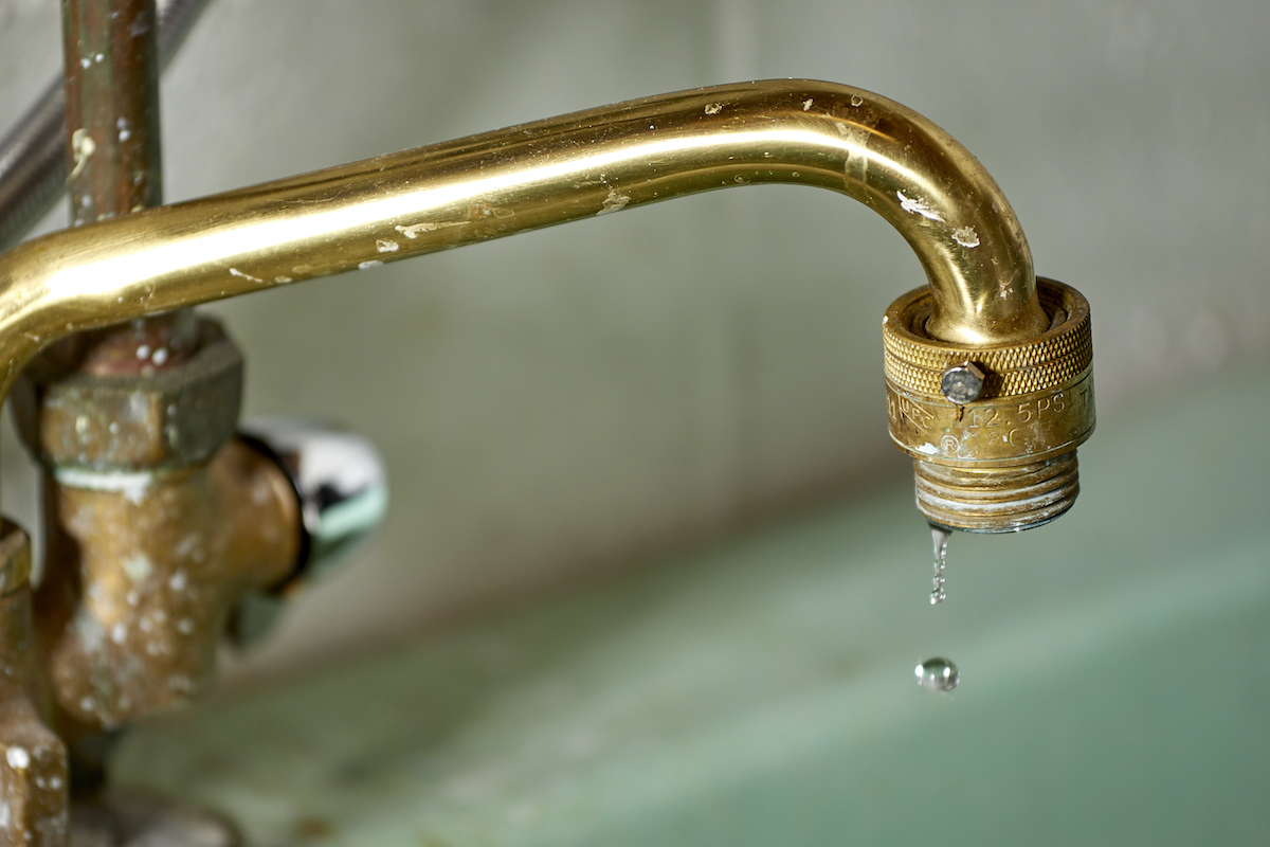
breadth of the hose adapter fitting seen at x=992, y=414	31mm
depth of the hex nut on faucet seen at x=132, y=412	375mm
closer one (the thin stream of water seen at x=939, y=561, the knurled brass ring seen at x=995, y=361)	the knurled brass ring
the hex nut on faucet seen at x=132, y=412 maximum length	39mm
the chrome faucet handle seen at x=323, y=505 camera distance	418mm
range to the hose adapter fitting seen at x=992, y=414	332mm
